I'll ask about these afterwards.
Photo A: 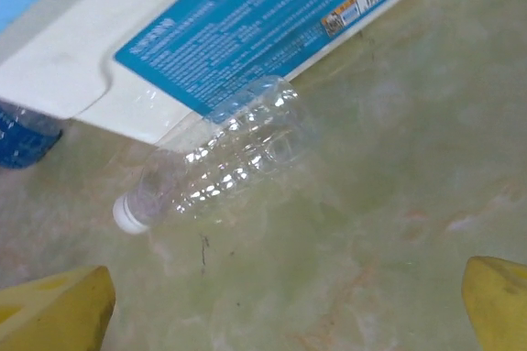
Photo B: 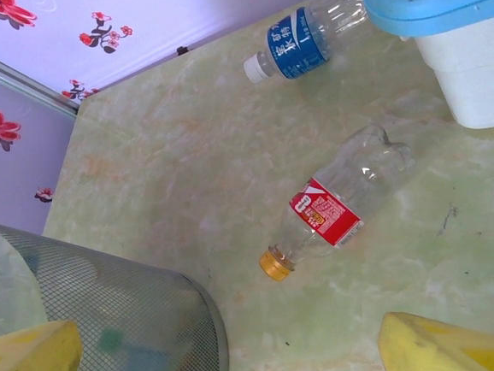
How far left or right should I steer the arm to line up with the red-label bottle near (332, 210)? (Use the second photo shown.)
right by 87 millimeters
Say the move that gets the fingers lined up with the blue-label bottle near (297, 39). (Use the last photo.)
right by 77 millimeters; up by 82 millimeters
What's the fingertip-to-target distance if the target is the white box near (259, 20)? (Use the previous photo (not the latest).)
149 millimeters
